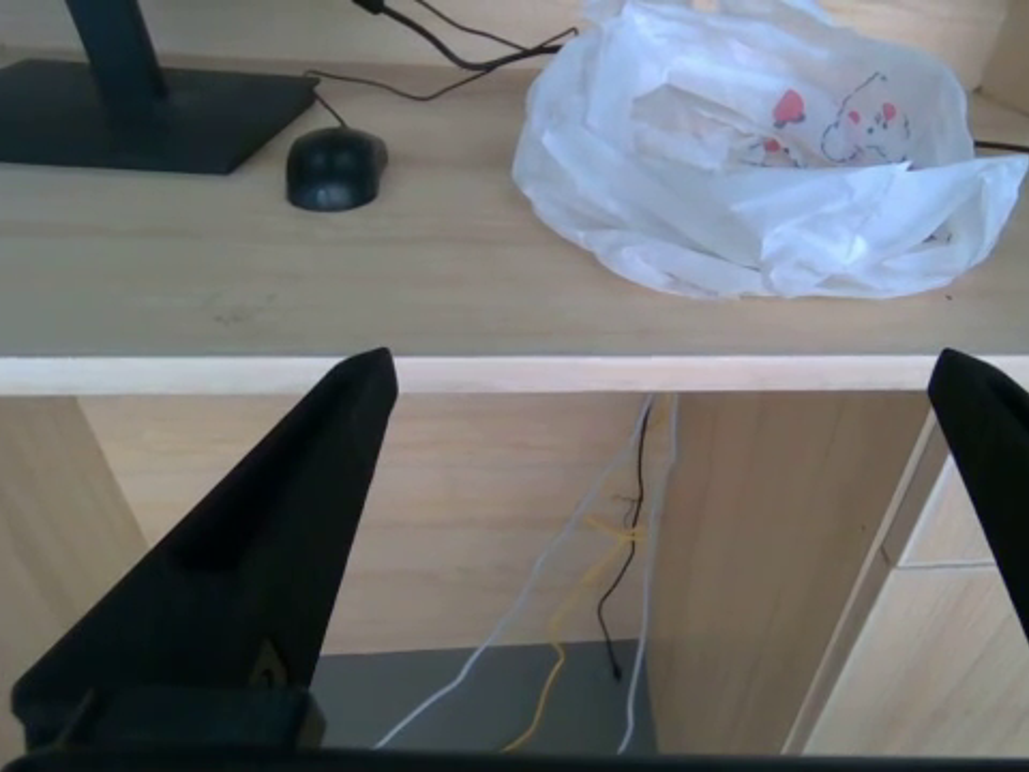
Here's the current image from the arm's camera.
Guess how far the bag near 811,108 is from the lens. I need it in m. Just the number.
0.503
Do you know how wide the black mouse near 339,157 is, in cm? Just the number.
5.2
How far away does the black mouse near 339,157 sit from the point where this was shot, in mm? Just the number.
403
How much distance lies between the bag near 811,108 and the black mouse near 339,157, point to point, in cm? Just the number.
32.5
